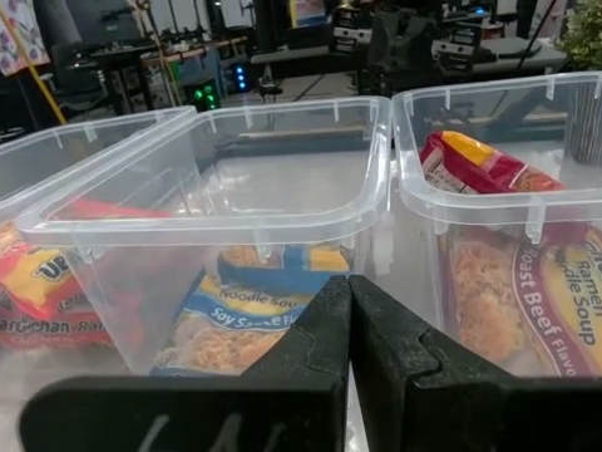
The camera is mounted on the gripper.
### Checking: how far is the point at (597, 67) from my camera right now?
475 mm

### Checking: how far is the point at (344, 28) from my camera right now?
510 mm

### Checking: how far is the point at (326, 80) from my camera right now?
1107 mm

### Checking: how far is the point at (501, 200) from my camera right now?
155 mm

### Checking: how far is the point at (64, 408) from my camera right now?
35 mm

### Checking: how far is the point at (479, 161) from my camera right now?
240 mm

